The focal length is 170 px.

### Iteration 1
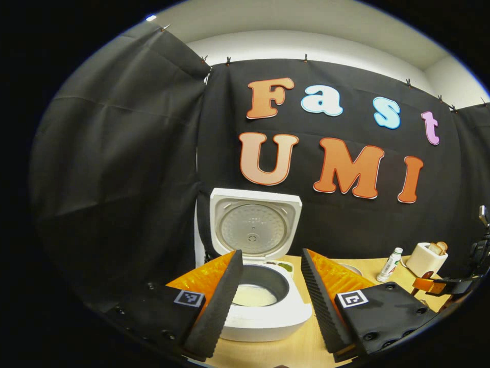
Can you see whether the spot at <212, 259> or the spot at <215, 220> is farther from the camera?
spot at <212, 259>

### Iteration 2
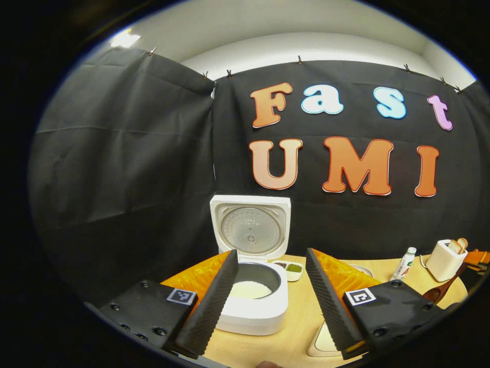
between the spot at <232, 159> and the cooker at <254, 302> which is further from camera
spot at <232, 159>
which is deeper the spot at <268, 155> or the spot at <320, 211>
spot at <268, 155>
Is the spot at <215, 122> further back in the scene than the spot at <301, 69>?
yep
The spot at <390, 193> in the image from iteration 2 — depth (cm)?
54.1
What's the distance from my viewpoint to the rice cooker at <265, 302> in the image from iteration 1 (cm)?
38.3
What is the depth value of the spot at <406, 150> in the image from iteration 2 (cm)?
47.0
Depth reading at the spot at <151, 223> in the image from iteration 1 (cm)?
68.6
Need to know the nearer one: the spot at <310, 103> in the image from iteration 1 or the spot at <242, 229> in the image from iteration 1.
spot at <242, 229> in the image from iteration 1
